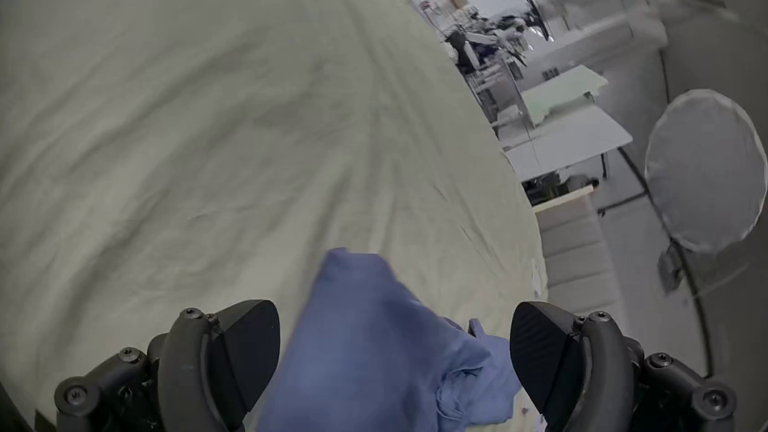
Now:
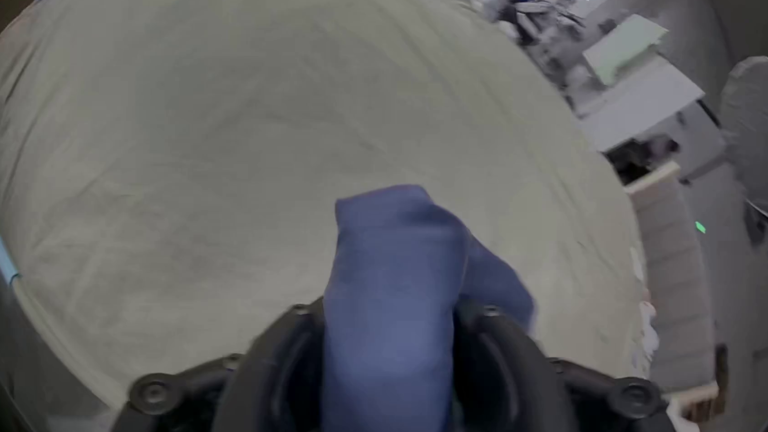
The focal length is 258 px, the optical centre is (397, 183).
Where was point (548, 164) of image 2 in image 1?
[414, 75]
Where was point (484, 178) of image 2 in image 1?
[295, 2]
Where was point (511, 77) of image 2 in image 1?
[404, 12]
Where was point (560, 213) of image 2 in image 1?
[414, 115]
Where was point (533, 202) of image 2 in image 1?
[365, 68]
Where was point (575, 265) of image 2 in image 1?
[426, 180]
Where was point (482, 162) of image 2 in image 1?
out of view
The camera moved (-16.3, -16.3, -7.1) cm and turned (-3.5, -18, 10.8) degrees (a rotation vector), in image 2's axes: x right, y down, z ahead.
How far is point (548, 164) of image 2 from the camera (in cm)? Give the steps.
Same point in image 1: (414, 75)
Lens distortion: too large to triangulate
Estimated depth ≈ 40.6 cm
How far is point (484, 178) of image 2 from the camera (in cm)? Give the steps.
Same point in image 1: (295, 2)
Lens distortion: too large to triangulate
Estimated depth ≈ 27.9 cm
